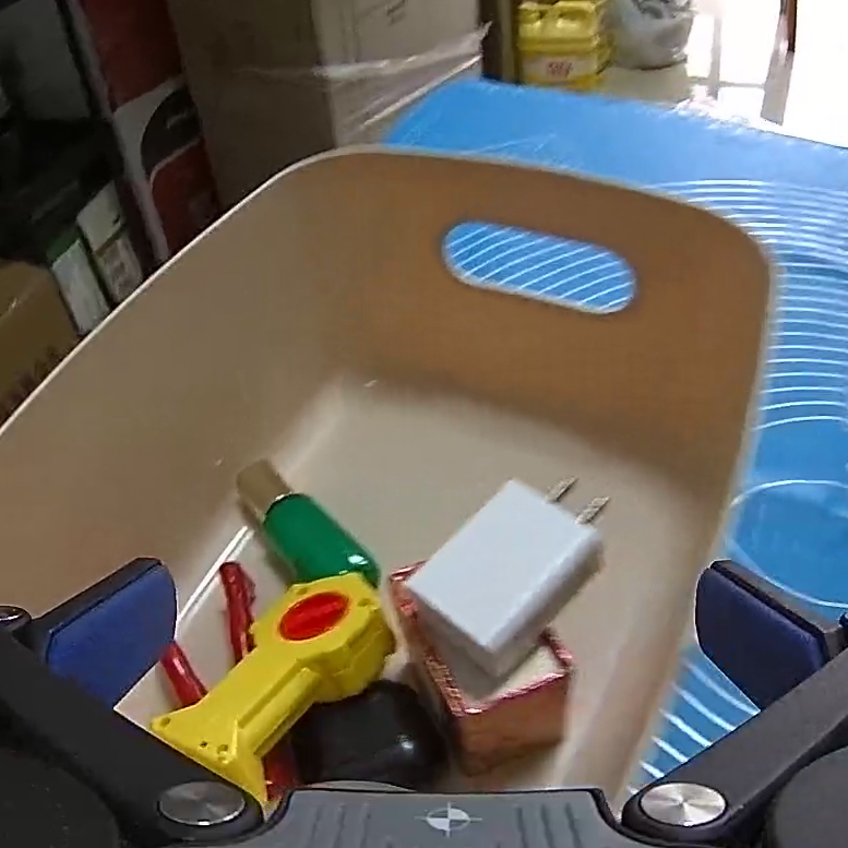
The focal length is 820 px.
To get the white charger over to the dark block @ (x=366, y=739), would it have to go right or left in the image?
left
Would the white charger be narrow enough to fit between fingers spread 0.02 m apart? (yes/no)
no
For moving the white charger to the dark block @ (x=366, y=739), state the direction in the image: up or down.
down
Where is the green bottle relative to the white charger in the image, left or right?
left
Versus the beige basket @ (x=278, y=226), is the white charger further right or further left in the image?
right
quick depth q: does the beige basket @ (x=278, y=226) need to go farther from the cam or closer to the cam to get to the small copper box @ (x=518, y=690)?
closer
